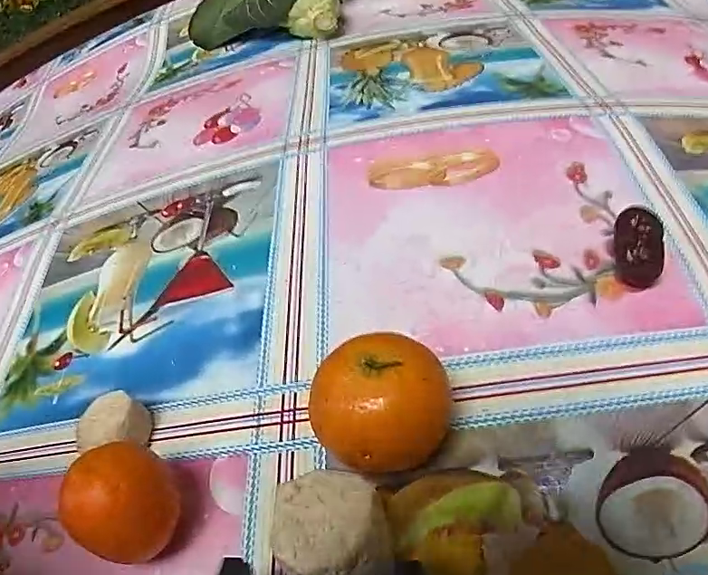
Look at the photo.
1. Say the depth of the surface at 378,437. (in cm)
The camera is 12.6 cm from the surface at 378,437.
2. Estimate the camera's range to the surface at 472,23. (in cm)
I'd say 35.0 cm.
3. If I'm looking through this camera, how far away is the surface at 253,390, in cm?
Estimated at 16.9 cm.
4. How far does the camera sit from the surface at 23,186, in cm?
About 34.9 cm.
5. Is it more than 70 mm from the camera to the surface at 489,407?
yes
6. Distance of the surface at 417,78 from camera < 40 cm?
yes
